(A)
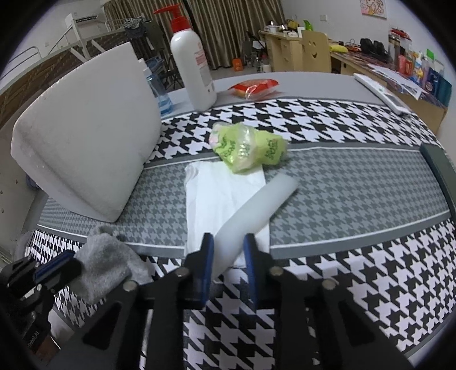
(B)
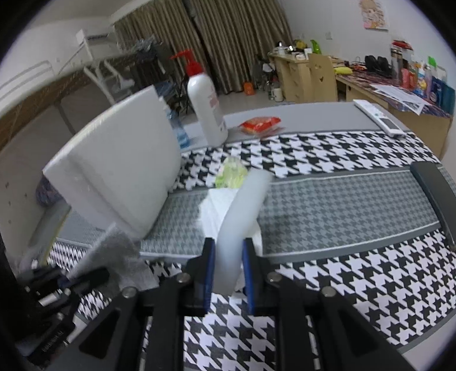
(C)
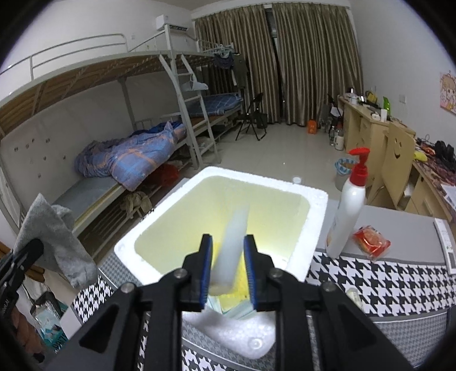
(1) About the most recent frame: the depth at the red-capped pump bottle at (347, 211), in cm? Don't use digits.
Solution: twenty-one centimetres
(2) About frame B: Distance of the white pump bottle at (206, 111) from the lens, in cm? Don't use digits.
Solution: thirty centimetres
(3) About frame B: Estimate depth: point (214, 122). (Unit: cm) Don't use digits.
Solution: thirty-two centimetres
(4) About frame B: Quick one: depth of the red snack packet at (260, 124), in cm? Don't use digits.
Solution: thirty-three centimetres
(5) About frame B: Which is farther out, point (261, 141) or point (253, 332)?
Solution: point (261, 141)
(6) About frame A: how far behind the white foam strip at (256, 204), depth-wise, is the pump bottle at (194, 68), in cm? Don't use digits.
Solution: seven centimetres
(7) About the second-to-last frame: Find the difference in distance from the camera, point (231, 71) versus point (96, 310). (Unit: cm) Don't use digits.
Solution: two hundred ninety-two centimetres
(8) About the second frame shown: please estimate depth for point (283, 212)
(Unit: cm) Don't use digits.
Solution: twenty centimetres
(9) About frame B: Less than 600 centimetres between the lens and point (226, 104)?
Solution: yes
